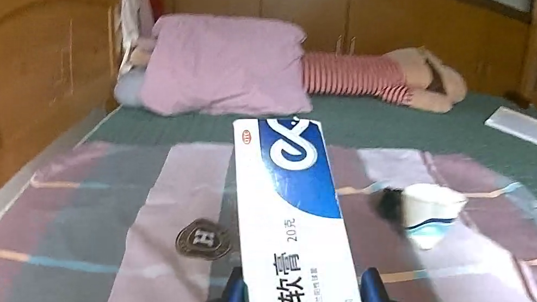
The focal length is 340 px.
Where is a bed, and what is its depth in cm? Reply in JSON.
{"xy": [45, 279], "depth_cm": 32.8}
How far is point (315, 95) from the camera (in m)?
1.120
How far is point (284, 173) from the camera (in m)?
0.137
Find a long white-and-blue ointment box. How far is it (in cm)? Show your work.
Location: (298, 269)
Endpoints: (244, 282), (355, 270)
Apparent size = sqrt((355 - 244)^2 + (282 - 270)^2) = 112 px
Physical size ≈ 4.0 cm
Depth = focal length * physical size / apparent size = 340 * 4.0 / 112 = 12.1 cm
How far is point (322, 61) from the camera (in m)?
1.109
